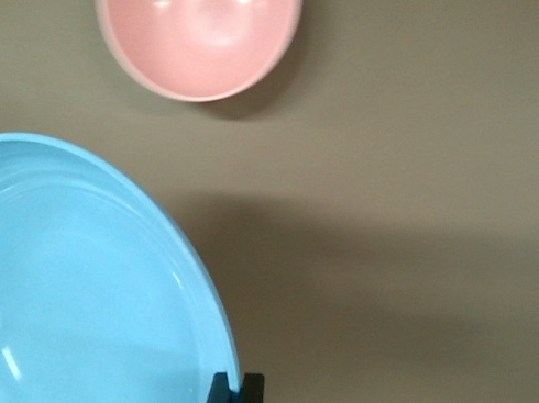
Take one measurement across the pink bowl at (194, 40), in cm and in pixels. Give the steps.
Actual size ≈ 12.9 cm
Edge pixels: (106, 40), (290, 40)
Apparent size = 290 - 106 = 184 px
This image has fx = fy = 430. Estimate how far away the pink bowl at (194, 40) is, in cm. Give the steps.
Distance = focal length · actual size / apparent size = 430 · 12.9 / 184 = 30.1 cm
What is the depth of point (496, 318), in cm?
35.9
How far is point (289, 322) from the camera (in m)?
0.379
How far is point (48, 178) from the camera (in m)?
0.158
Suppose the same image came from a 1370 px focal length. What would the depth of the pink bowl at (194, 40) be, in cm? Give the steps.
Distance = focal length · actual size / apparent size = 1370 · 12.9 / 184 = 96.0 cm
